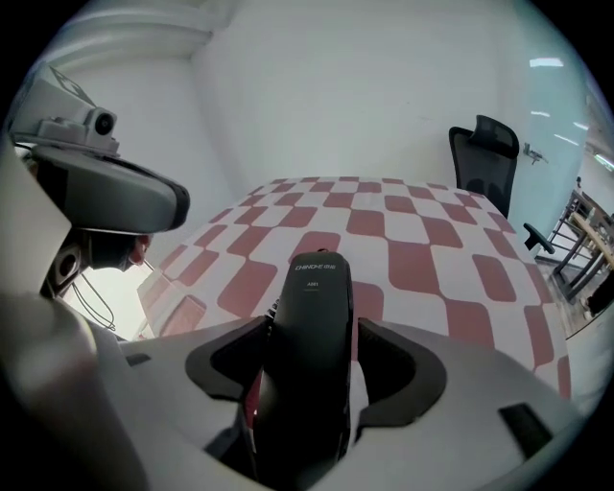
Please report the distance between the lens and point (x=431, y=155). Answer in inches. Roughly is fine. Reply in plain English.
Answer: Point (x=431, y=155) sits 25 in from the camera.
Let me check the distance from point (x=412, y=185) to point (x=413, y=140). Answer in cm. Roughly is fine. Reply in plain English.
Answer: The 3D distance between point (x=412, y=185) and point (x=413, y=140) comes to 62 cm.
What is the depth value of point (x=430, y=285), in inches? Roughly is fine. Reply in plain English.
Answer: From the viewpoint of this photo, point (x=430, y=285) is 5 in away.
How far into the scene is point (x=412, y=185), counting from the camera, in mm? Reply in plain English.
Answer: Point (x=412, y=185) sits 348 mm from the camera.
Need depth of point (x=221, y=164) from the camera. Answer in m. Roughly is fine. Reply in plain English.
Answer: From the viewpoint of this photo, point (x=221, y=164) is 1.18 m away.
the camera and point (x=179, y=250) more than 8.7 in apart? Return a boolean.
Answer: True
